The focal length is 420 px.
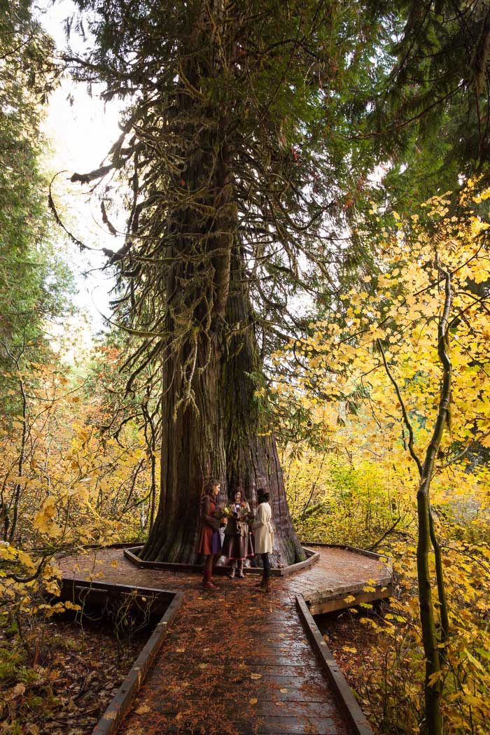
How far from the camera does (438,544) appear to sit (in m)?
3.13

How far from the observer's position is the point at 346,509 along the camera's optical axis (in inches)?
456

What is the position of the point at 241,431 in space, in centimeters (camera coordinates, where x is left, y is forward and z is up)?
(6, 808, -122)

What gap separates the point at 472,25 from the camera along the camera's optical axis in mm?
3262

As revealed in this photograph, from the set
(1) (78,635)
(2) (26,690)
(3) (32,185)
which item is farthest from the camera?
(3) (32,185)

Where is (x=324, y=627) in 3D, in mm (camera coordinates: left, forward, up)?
(-1246, 6660, -4079)

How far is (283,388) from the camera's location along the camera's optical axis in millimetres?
8102

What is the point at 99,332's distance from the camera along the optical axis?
10.2 m

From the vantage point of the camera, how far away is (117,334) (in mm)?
10891

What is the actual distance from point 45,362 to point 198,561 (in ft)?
27.4

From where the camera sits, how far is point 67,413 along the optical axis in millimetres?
17391

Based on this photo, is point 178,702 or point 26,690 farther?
point 26,690

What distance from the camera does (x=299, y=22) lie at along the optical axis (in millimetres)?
4449

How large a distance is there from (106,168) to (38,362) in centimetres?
673

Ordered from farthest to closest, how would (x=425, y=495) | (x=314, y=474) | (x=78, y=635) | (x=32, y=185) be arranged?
1. (x=314, y=474)
2. (x=32, y=185)
3. (x=78, y=635)
4. (x=425, y=495)

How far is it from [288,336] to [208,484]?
353 cm

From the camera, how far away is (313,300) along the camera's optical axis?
862cm

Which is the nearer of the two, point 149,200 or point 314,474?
point 149,200

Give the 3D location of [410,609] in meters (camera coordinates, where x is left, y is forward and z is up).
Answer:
(-1.60, 4.11, -2.34)

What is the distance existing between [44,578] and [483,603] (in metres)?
5.06

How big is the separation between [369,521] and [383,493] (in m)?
1.53

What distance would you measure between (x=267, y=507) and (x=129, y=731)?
3.79 metres

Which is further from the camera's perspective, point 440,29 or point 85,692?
point 85,692
